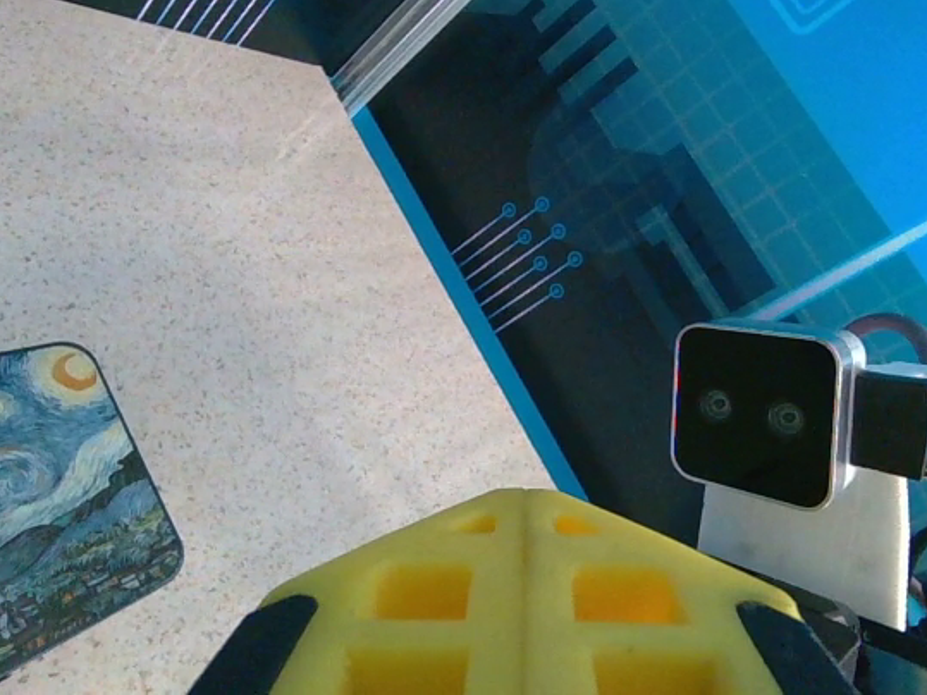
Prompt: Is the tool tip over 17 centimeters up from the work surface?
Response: Yep.

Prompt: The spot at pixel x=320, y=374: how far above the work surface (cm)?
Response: 0.0 centimeters.

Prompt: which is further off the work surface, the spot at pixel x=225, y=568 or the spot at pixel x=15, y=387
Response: The spot at pixel x=15, y=387.

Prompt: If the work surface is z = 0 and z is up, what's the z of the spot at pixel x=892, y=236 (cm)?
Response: 40.6 centimeters.

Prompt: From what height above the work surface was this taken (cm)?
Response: 39.8 centimeters.

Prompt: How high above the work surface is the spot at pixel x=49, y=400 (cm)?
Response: 7.4 centimeters.

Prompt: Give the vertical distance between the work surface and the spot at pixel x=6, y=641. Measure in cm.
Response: 7.3 centimeters.

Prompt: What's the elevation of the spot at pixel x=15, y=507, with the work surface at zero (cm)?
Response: 7.4 centimeters.

